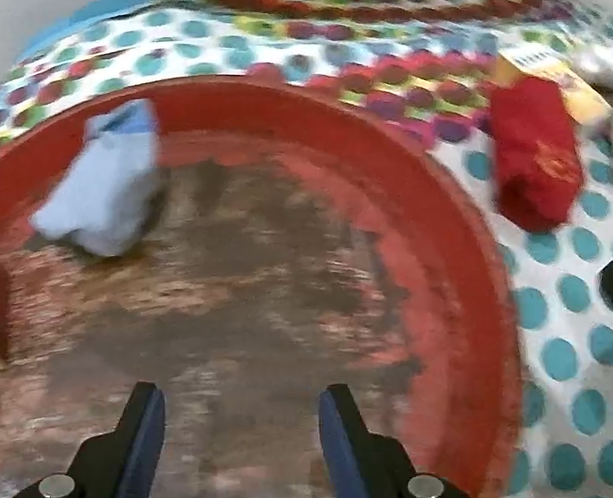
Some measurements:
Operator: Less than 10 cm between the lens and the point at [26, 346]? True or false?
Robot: False
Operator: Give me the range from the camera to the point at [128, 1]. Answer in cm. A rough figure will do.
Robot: Its depth is about 35 cm.
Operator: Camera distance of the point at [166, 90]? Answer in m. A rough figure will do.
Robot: That's 0.28 m.
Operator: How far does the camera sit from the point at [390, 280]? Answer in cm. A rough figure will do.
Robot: 25 cm.
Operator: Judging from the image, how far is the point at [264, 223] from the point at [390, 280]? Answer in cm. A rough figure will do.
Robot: Looks like 8 cm.
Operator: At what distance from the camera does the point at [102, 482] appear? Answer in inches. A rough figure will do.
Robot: 3 in from the camera.
